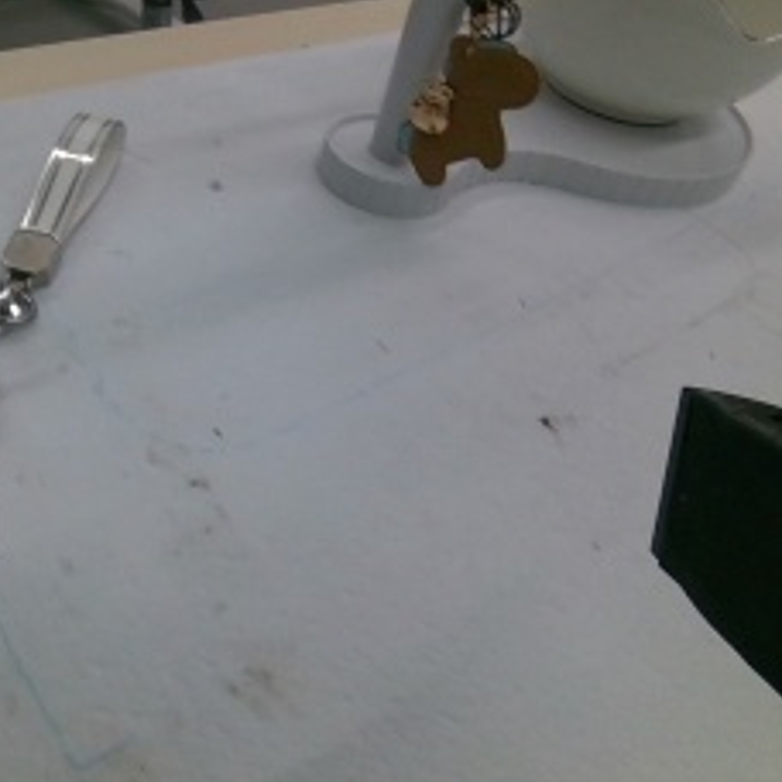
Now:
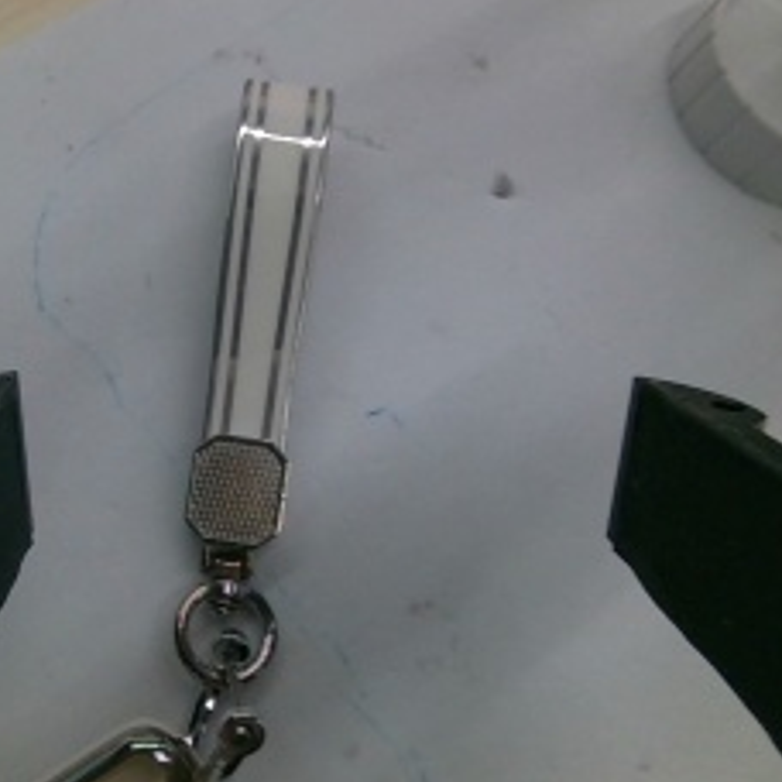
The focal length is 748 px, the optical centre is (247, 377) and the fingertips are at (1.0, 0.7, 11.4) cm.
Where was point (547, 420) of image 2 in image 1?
[213, 268]
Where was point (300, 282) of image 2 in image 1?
[80, 187]
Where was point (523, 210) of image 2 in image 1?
[226, 197]
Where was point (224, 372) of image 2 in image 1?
[35, 212]
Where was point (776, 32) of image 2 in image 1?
[363, 139]
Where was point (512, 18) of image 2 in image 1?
[240, 130]
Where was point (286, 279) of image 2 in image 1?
[72, 183]
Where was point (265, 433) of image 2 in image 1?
[51, 232]
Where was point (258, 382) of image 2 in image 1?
[52, 215]
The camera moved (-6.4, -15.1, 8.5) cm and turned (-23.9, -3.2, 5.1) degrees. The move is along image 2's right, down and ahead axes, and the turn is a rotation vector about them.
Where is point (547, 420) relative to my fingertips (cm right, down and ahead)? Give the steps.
In image 1: (213, 268)
Lens distortion: small
Without the rotation = (213, 268) rotated by (23.9, 3.2, -5.1) degrees = (226, -91)
Parallax in y = -91 - 420 = -511 px
Pixels from centre = -91 - 377 = -468 px
Depth = (focal length * move down - pixels from centre * move ahead) / parallax = (748 * (-15.1) - (-468) * 8.5) / (-511) = (-11294.8 - (-3978)) / (-511) = -7316.8 / (-511) = 14.3 cm
Right of the camera = (x - centre x) * depth / focal length = (547 - 247) * 14.3 / 748 = 5.7 cm
Down from the camera = (y - centre y) * depth / focal length = (420 - 377) * 14.3 / 748 = 0.8 cm
Offset = (right, down, depth) - fingertips = (5.7, 0.8, 14.3) - (1.0, 0.7, 11.4) = (4.7, 0.1, 2.9) cm
If I closed now, would that point be between the fingertips? no
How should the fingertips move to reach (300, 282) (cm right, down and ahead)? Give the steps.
In image 1: (80, 187)
Lens distortion: small
Without the rotation = (80, 187) rotated by (23.9, 3.2, -5.1) degrees = (56, -185)
Parallax in y = -185 - 282 = -467 px
Pixels from centre = -185 - 377 = -562 px
Depth = (focal length * move down - pixels from centre * move ahead) / parallax = (748 * (-15.1) - (-562) * 8.5) / (-467) = (-11294.8 - (-4777)) / (-467) = -6517.8 / (-467) = 14.0 cm
Right of the camera = (x - centre x) * depth / focal length = (300 - 247) * 14.0 / 748 = 1.0 cm
Down from the camera = (y - centre y) * depth / focal length = (282 - 377) * 14.0 / 748 = -1.8 cm
Offset = (right, down, depth) - fingertips = (1.0, -1.8, 14.0) - (1.0, 0.7, 11.4) = (0.0, -2.5, 2.6) cm
If I closed now, would that point be between the fingertips? no
